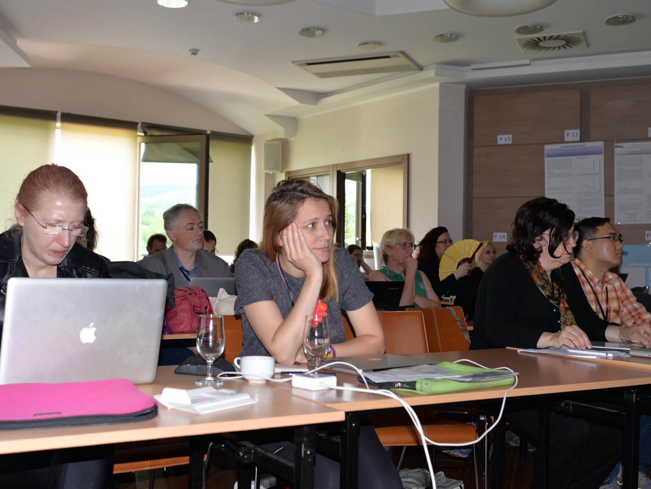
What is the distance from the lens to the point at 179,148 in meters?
8.87

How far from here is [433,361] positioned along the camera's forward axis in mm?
1994

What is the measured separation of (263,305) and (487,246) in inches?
178

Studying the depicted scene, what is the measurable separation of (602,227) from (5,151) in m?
6.84

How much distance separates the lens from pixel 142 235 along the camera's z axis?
29.0ft

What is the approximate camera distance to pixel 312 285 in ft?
6.81

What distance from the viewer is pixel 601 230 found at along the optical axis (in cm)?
333

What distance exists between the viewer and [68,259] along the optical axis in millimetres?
2106

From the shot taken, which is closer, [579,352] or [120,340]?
[120,340]

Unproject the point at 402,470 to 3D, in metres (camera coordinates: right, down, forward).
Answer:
(0.37, 1.08, 3.25)

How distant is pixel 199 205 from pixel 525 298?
6804 millimetres

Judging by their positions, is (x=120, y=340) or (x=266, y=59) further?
(x=266, y=59)

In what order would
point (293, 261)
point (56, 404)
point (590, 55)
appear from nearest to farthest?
point (56, 404), point (293, 261), point (590, 55)

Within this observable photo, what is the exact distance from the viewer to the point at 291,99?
317 inches

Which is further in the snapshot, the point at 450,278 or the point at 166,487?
the point at 450,278

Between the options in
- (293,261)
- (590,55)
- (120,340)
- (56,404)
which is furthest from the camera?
(590,55)

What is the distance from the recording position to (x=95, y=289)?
1423 millimetres

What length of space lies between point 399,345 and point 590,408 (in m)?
0.97

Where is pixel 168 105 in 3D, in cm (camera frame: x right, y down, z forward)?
(-211, -186, 898)

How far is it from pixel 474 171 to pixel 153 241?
3598 mm

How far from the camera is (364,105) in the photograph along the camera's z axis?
7.98m

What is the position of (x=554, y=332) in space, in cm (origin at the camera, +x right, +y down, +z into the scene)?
(90, 34, 268)

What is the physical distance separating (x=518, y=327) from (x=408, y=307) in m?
2.00
